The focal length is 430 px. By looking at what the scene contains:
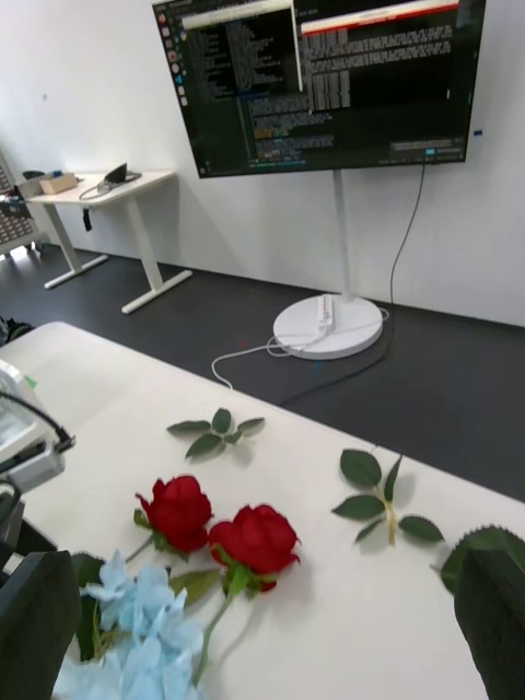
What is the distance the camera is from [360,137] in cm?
160.1

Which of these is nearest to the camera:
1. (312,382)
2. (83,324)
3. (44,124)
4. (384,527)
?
(384,527)

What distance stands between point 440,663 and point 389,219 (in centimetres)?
184.8

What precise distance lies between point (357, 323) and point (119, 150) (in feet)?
6.34

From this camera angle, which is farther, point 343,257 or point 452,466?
point 343,257

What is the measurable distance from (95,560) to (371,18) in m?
1.66

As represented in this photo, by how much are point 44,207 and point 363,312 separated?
249.7cm

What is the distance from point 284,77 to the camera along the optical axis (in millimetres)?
1548

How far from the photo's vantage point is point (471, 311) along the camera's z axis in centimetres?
196.7

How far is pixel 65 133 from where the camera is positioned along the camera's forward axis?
2996 millimetres

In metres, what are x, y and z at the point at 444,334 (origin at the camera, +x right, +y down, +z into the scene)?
(0.855, -0.080, 1.956)

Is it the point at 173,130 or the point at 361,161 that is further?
the point at 173,130

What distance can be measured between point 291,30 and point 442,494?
5.191ft

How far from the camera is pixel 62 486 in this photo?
0.61m

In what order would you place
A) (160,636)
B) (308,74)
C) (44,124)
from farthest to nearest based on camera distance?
(44,124) > (308,74) > (160,636)

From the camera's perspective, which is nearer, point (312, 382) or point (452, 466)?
point (452, 466)

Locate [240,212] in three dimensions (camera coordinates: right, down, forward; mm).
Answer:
(-98, -800, 2473)

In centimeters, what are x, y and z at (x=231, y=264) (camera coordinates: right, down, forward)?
(-16.7, -56.6, 278.4)

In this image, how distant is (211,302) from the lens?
2635 millimetres

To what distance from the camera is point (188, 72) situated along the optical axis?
5.407ft

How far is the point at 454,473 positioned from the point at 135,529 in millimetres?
1167

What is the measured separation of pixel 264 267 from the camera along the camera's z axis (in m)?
2.61

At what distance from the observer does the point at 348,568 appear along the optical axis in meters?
0.44
